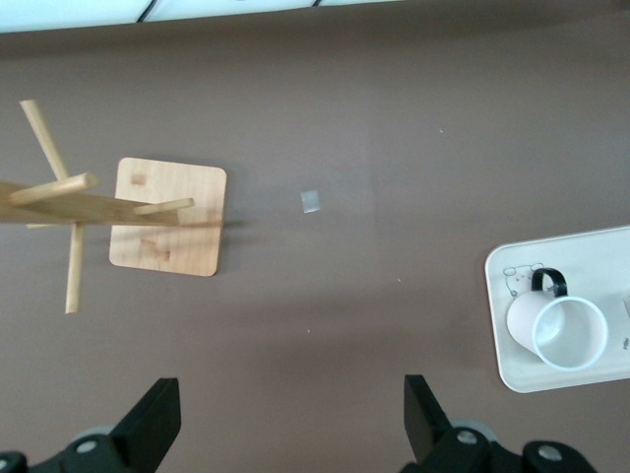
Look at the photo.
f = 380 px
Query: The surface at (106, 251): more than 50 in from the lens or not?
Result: no
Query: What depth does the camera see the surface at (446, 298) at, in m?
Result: I'd estimate 0.565 m.
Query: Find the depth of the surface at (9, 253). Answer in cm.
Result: Maybe 57.8 cm.
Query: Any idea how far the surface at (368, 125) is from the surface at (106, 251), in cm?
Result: That's roughly 43.6 cm.
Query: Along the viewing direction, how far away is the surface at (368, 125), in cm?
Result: Roughly 56.2 cm from the viewpoint.
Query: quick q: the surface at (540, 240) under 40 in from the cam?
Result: yes
